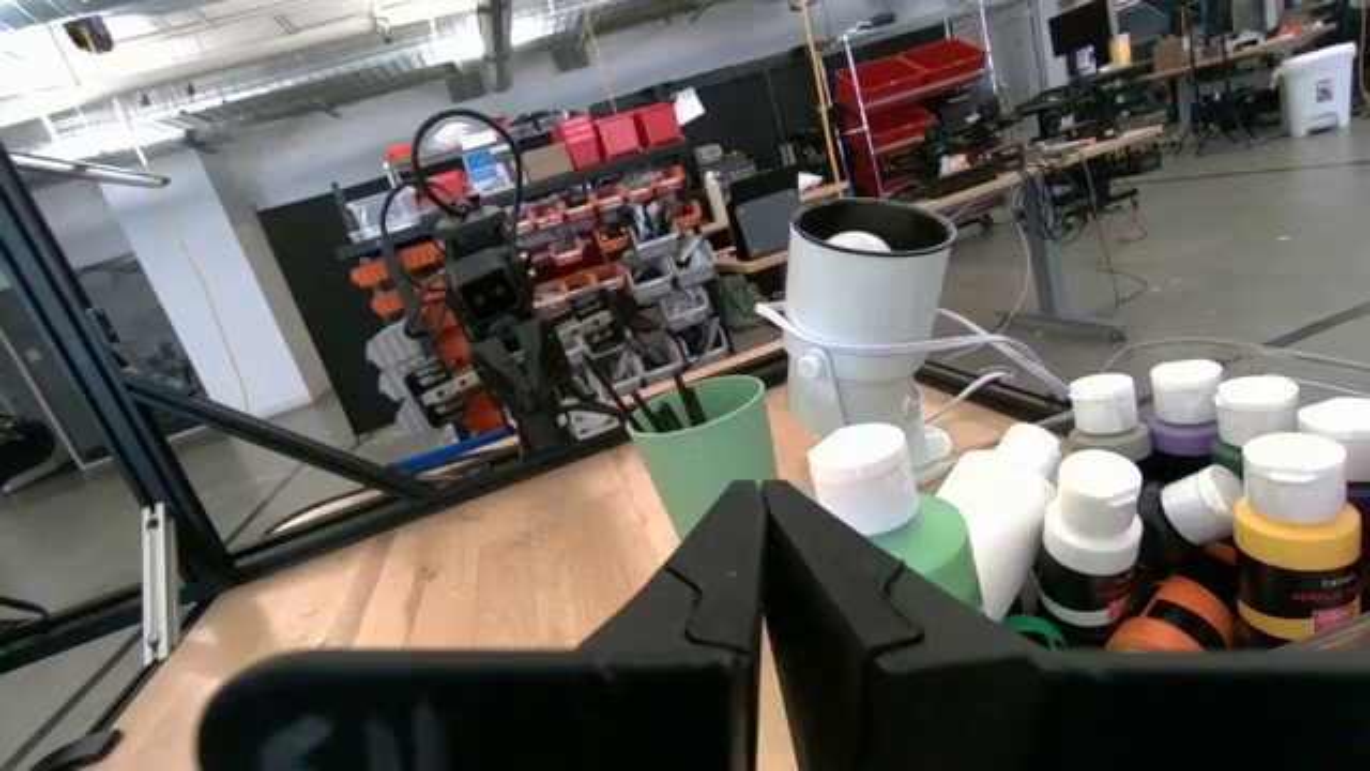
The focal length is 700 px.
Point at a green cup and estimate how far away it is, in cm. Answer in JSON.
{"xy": [716, 452], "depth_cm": 38.9}
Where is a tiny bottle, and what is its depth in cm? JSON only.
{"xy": [1182, 420], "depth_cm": 30.6}
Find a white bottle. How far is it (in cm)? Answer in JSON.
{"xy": [1092, 534], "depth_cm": 26.7}
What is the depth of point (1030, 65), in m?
4.96
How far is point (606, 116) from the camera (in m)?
2.17
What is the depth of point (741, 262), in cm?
231.2
